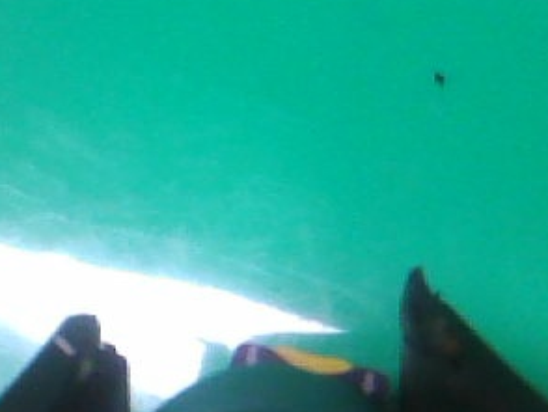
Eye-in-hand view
Query: How far into the scene is the spot at (x=82, y=278), counting from the camera? Use a full sentence.
Result: The spot at (x=82, y=278) lies at roughly 19.2 centimeters from the camera.
Query: Camera-to-spot at (x=470, y=301) range? Tell me briefly.
Result: The spot at (x=470, y=301) is at a depth of 18.7 centimeters.
Query: Estimate, in the real 3D scene, the distance from the spot at (x=82, y=278) to the spot at (x=62, y=271). Use a full sentence.
Result: The spot at (x=82, y=278) and the spot at (x=62, y=271) are 0.5 centimeters apart.
